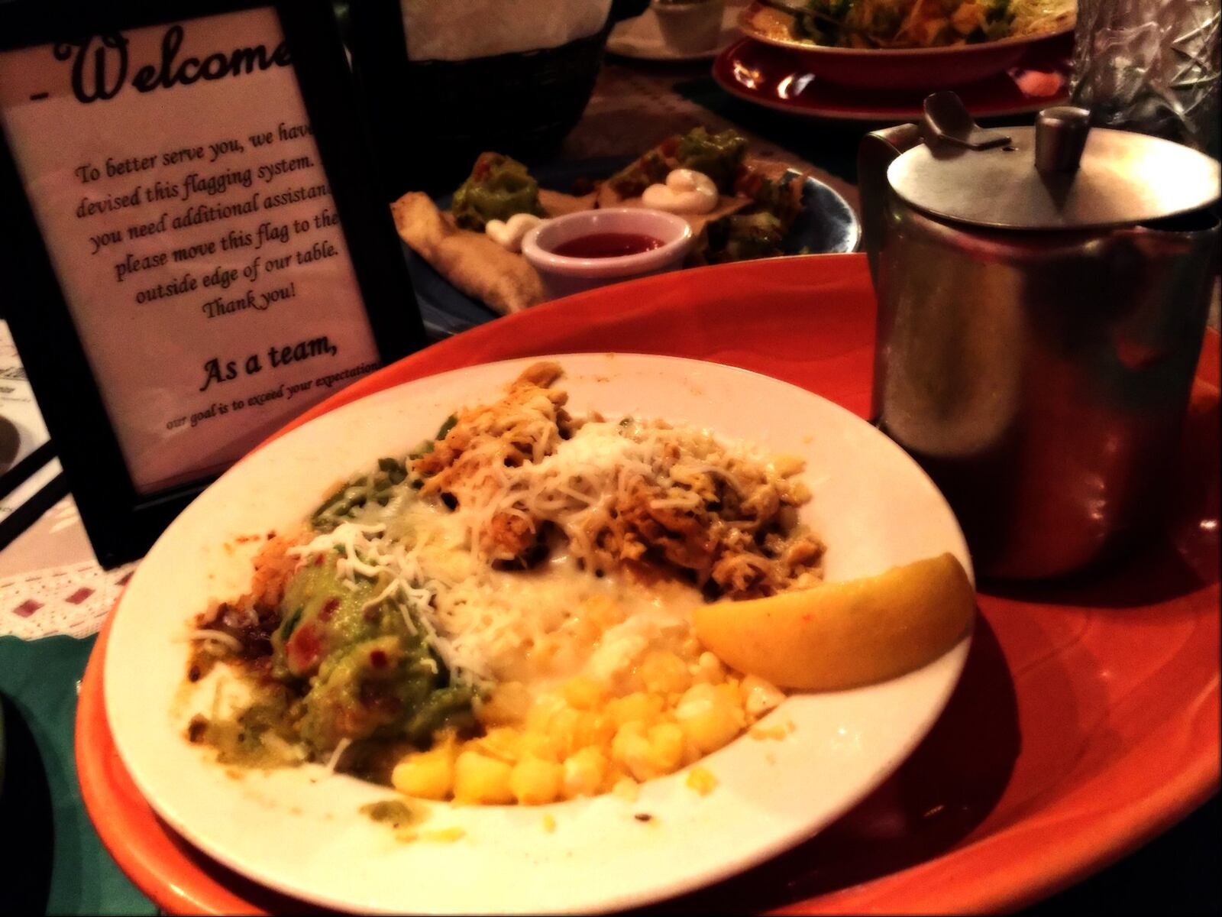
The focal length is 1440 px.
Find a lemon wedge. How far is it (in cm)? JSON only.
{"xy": [845, 627], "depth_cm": 47.7}
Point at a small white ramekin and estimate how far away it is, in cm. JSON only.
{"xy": [605, 268], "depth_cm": 68.3}
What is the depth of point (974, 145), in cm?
50.8
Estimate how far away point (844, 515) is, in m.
0.539
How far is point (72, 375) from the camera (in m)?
0.581
